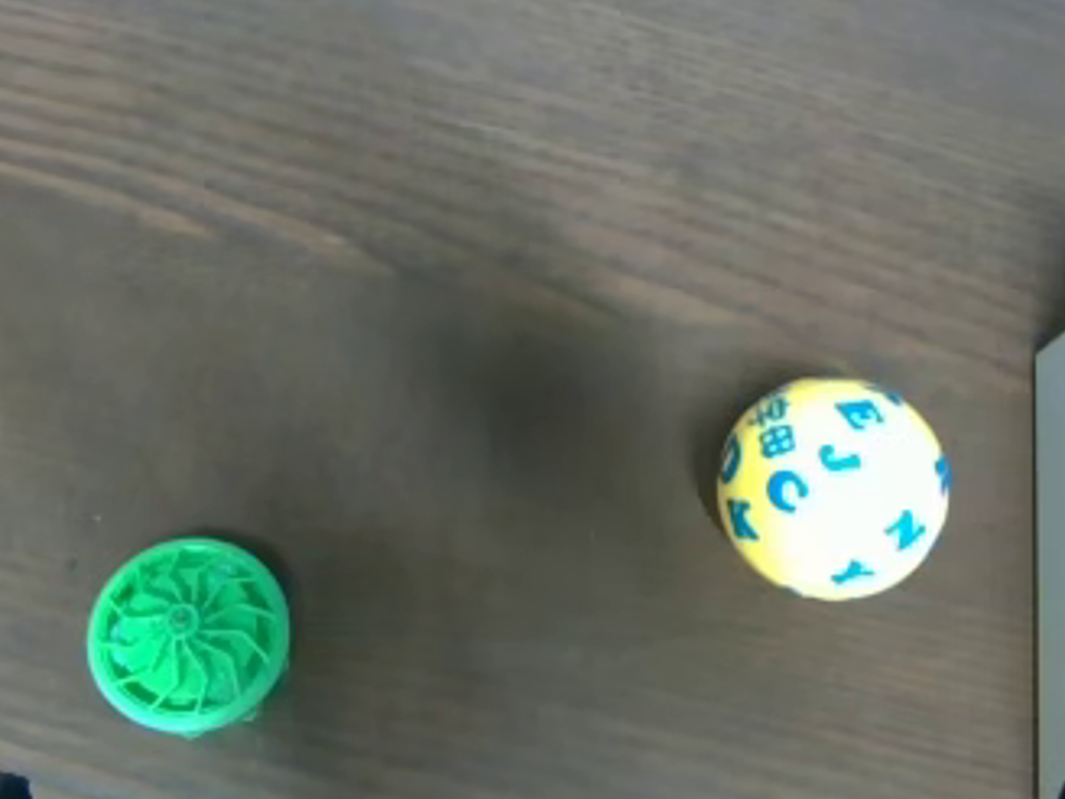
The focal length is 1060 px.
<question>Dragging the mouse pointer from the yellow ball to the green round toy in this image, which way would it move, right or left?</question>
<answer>left</answer>
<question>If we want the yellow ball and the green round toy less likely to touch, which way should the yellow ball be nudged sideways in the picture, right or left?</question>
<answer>right</answer>
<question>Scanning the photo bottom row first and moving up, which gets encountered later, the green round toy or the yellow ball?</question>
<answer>the yellow ball</answer>
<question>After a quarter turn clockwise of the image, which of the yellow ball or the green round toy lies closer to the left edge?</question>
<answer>the green round toy</answer>
